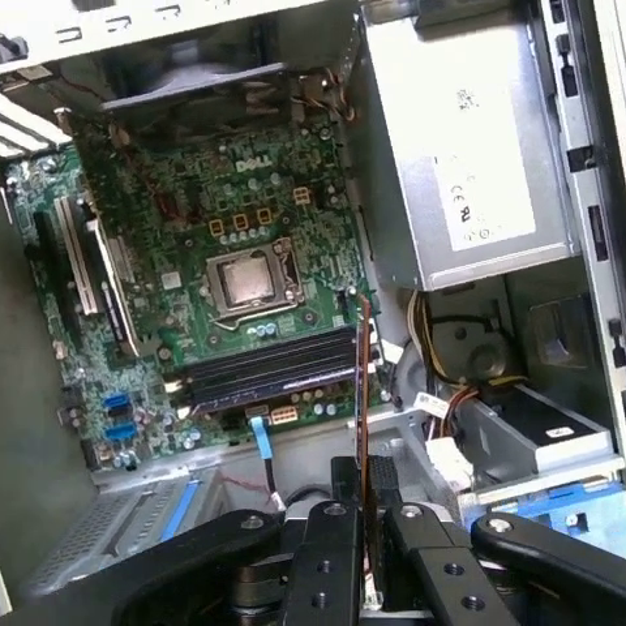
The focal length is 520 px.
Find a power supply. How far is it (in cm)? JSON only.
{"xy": [470, 171], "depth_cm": 25.0}
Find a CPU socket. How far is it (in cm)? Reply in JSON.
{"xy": [248, 279], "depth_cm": 38.8}
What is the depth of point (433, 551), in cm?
9.7
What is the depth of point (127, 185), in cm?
38.2
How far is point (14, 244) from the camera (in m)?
0.377
